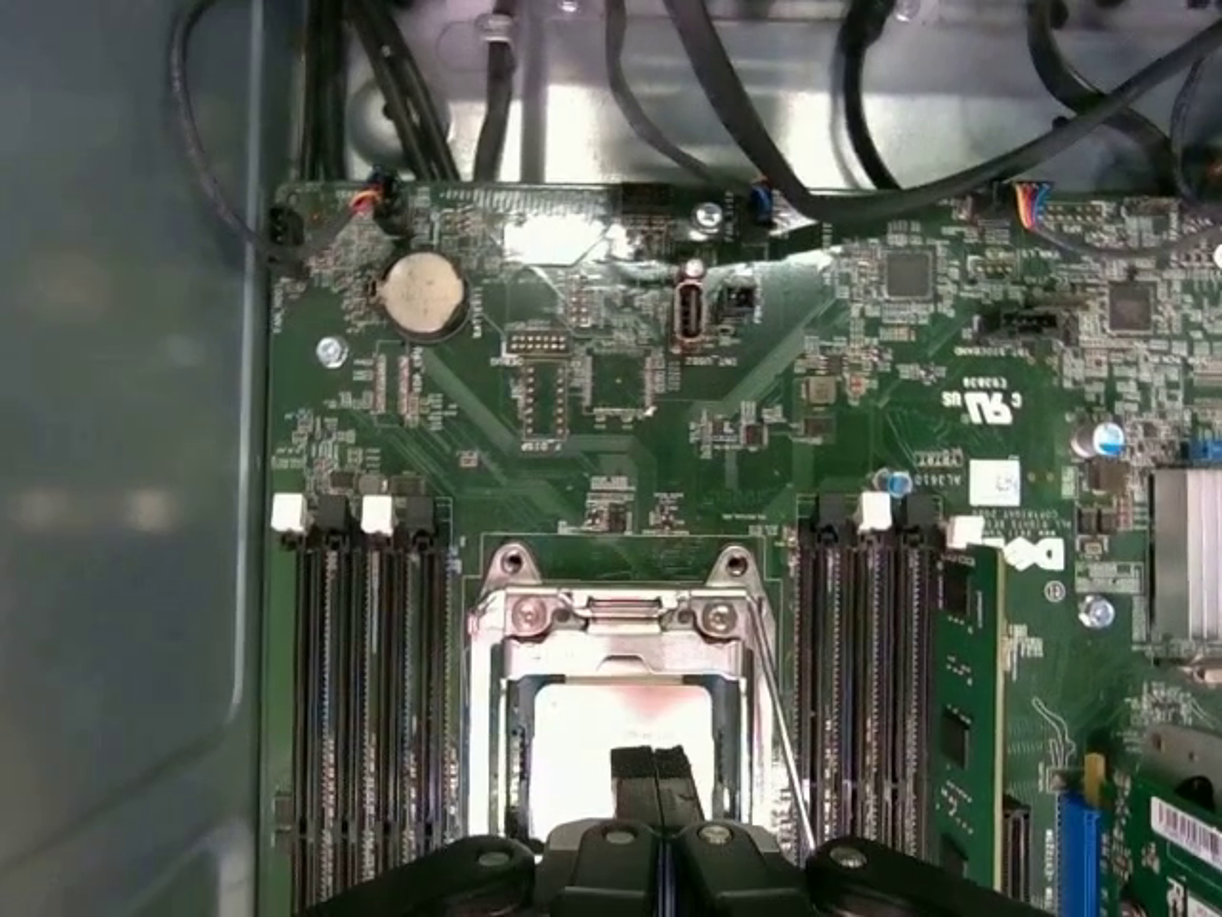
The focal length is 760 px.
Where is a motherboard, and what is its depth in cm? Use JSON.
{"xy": [833, 511], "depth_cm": 17.4}
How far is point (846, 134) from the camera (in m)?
0.207
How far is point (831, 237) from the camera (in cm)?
19.3
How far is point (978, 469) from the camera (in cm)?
19.2
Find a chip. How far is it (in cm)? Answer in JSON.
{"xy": [909, 268], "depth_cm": 19.3}
